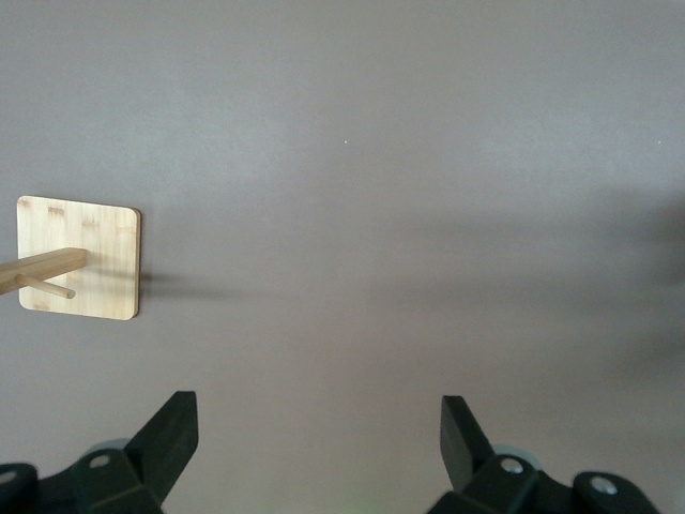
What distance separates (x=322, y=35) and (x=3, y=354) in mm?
642

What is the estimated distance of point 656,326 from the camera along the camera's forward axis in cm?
61.7

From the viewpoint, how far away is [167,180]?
0.56 m

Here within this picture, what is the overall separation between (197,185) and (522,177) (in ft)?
1.47

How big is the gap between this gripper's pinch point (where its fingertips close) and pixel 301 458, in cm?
54.3

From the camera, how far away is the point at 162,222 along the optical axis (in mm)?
574

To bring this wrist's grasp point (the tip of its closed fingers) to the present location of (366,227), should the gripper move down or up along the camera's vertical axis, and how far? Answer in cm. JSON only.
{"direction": "up", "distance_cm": 11.0}

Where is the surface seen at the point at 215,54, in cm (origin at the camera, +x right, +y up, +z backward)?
(-16.9, 27.0, -53.5)

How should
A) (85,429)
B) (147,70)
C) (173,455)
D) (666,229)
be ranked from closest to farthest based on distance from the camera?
(173,455) < (147,70) < (666,229) < (85,429)

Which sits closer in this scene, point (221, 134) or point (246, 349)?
point (221, 134)

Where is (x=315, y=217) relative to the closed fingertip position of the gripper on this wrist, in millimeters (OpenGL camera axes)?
(-32, 123, -412)

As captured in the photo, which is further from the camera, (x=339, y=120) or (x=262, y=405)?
(x=262, y=405)

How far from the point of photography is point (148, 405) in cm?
62.3

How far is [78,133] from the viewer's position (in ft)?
1.80

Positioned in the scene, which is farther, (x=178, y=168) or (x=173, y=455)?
(x=178, y=168)

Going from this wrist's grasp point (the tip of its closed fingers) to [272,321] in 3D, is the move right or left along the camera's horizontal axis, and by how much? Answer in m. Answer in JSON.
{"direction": "left", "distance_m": 0.096}

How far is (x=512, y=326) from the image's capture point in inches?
24.07

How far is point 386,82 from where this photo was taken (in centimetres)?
54.6

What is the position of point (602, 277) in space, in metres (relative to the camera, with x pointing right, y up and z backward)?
(0.374, -0.024, -0.601)

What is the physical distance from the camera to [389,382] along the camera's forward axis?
0.62 metres

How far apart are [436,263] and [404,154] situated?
0.522ft

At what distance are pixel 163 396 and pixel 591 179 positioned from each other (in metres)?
0.70

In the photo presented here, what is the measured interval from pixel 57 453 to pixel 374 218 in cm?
60.4

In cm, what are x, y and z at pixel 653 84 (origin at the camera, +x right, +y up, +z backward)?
(41.4, 23.9, -55.4)

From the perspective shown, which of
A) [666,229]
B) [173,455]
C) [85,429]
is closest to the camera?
[173,455]

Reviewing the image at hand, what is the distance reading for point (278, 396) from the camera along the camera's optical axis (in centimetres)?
62.4

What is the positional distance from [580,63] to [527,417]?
1.684 feet
